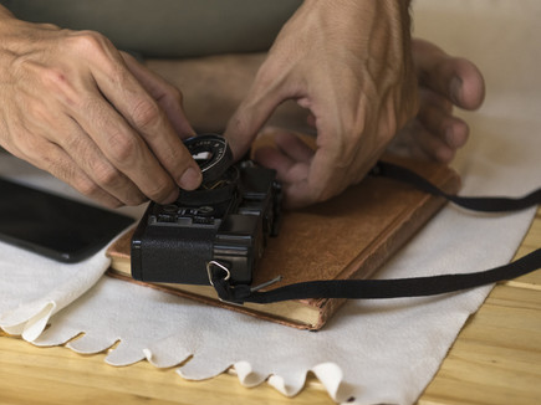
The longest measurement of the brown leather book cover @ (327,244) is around 20.2 centimetres.
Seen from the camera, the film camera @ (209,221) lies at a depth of 64.4 centimetres.
